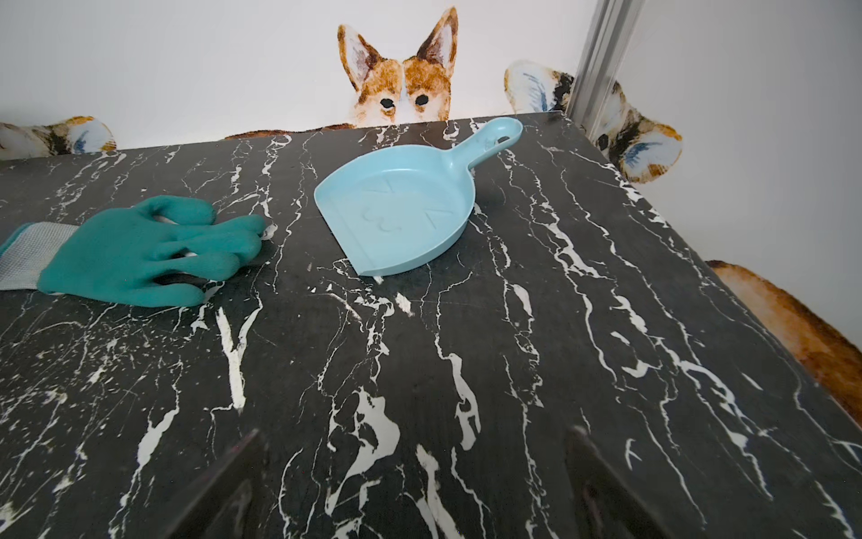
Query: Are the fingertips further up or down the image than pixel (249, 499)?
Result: In the image, the fingertips appear further up.
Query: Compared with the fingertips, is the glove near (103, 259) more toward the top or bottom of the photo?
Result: The glove near (103, 259) is nearer the top of the photo than the fingertips.
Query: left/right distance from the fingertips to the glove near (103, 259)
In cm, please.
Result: Centering the tool tip on the glove near (103, 259) calls for a sideways translation of 24.5 centimeters left.
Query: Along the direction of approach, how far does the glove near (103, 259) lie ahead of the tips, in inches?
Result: The axial distance from the jaws to the glove near (103, 259) is 5.8 inches.
